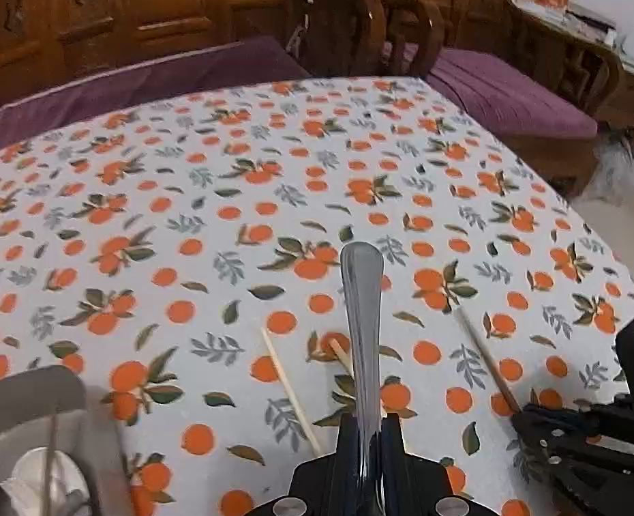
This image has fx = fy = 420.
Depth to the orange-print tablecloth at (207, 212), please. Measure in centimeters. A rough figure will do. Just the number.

39

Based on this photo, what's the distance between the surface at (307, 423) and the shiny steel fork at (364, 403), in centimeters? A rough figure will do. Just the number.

14

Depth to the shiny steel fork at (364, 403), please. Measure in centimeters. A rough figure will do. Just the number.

13

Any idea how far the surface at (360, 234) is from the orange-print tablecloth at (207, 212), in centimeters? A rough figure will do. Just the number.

15

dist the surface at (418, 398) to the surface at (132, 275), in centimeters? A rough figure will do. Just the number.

25

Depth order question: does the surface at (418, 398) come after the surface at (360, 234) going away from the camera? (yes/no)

No.

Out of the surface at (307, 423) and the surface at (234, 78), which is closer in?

surface at (307, 423)

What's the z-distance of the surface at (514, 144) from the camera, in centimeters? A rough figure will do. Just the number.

92

